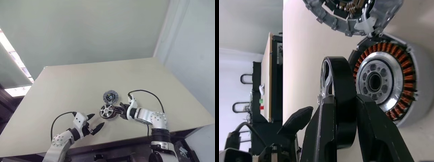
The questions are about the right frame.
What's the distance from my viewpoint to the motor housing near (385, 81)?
About 13.0 cm

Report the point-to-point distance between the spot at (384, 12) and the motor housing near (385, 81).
About 5.7 cm

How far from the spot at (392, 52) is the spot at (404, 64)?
About 1.7 cm

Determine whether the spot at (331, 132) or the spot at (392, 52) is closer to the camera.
The spot at (331, 132)

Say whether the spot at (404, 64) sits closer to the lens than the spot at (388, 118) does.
No

